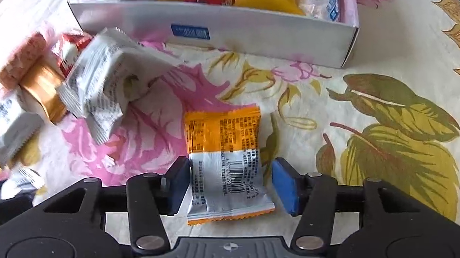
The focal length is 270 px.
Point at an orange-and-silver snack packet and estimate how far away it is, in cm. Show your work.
Pixel: (227, 175)
Endpoints: (217, 112), (231, 219)
Size in pixels = sqrt((231 - 217)**2 + (219 - 112)**2) = 108 px
True size ~ 5.9 cm
Depth = focal length * true size / size in pixels = 270 * 5.9 / 108 = 14.8 cm
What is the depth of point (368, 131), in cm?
17.6
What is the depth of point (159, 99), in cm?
19.8
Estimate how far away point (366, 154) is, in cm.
16.6
